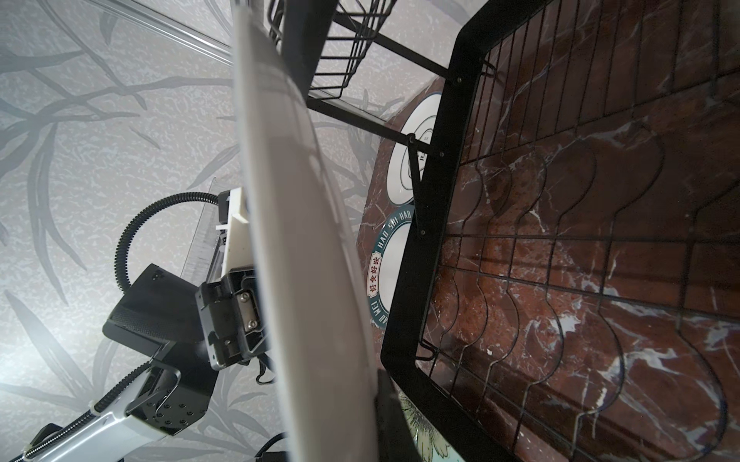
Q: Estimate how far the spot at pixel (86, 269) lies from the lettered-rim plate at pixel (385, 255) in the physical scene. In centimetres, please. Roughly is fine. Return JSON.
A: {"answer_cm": 68}
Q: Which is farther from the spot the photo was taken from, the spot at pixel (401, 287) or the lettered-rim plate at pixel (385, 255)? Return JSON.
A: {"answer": "lettered-rim plate at pixel (385, 255)"}
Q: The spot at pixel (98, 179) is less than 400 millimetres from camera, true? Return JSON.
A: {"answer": false}
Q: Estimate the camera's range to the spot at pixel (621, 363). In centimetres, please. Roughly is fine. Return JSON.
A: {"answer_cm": 17}
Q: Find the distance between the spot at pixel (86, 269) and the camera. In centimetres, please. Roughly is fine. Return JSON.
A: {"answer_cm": 59}
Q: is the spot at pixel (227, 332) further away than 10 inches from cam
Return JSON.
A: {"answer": false}
